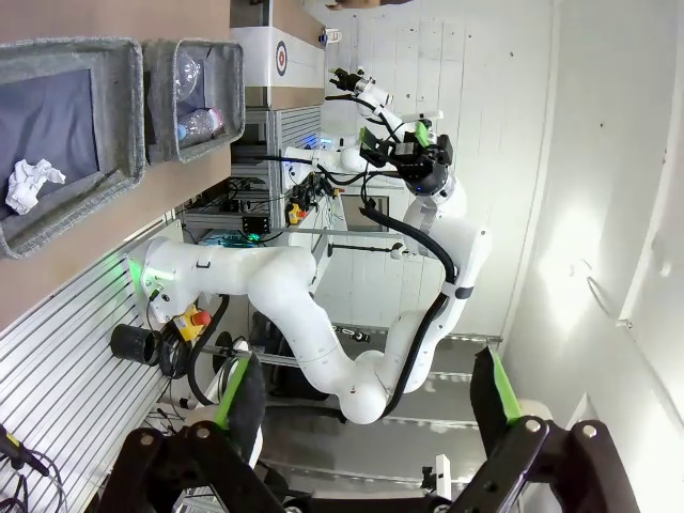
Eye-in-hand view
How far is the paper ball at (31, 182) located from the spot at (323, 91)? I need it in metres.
About 2.45 m
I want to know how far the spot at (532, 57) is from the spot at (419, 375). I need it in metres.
About 3.10 m
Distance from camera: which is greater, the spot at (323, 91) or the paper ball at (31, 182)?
The spot at (323, 91)
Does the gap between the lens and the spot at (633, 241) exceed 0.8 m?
Yep
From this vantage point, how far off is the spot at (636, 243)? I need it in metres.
About 1.71 m
